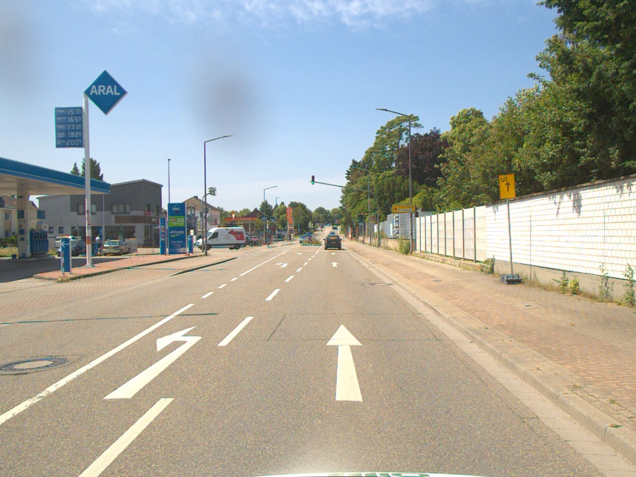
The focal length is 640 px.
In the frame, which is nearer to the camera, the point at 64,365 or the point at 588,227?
the point at 64,365

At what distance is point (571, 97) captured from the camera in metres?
12.0

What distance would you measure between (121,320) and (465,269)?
14.6 meters

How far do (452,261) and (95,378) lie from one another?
22154 mm

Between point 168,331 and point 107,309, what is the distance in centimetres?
467

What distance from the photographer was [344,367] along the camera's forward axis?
735cm

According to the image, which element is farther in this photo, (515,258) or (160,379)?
(515,258)

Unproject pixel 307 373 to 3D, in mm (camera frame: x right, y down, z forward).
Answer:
(-118, 1412, 7055)

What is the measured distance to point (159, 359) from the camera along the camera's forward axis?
801 cm

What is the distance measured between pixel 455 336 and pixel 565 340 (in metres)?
1.76

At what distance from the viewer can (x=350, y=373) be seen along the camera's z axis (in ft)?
23.0

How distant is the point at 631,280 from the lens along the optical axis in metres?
11.4

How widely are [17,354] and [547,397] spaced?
22.3ft

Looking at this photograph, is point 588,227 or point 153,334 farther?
point 588,227

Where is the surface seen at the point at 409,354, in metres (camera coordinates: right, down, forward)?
(1.17, 1.42, 8.23)

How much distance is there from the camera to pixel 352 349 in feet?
27.8

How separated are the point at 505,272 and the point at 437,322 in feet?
31.3

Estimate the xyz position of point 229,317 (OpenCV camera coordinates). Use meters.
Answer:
(-1.64, 1.39, 12.04)

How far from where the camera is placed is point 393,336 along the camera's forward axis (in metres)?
9.55

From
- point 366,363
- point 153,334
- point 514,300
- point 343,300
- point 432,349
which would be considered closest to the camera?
point 366,363

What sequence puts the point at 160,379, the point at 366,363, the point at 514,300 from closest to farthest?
the point at 160,379
the point at 366,363
the point at 514,300

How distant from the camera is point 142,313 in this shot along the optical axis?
1334 centimetres

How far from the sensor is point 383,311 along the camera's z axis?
1270 centimetres
